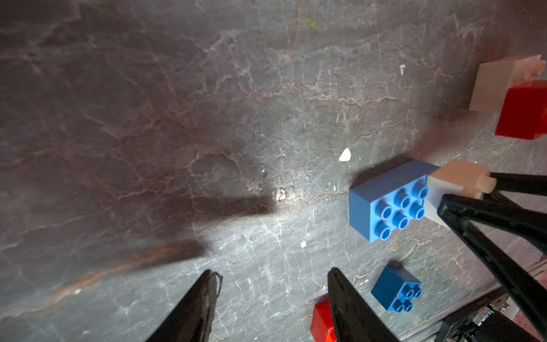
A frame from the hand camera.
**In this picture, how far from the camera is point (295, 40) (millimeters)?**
90 millimeters

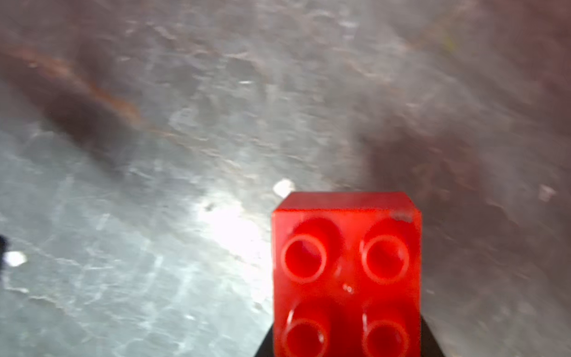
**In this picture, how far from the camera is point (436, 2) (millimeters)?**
103 millimeters

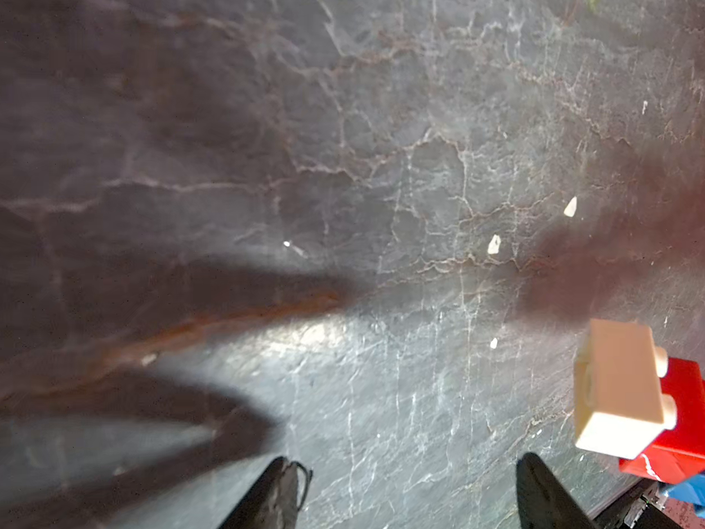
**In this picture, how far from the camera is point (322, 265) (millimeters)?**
98 millimeters

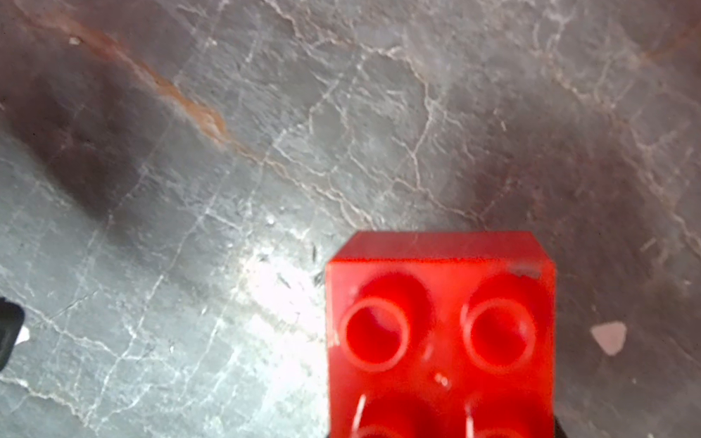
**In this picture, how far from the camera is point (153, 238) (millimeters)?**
136 millimeters

